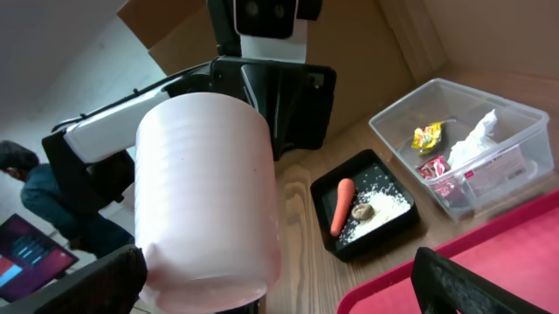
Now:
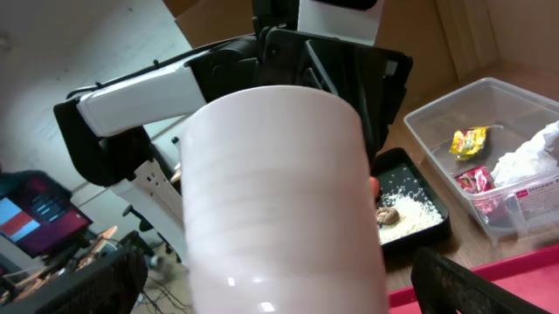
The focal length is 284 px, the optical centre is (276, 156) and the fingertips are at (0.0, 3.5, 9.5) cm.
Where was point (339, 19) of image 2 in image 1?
[270, 46]
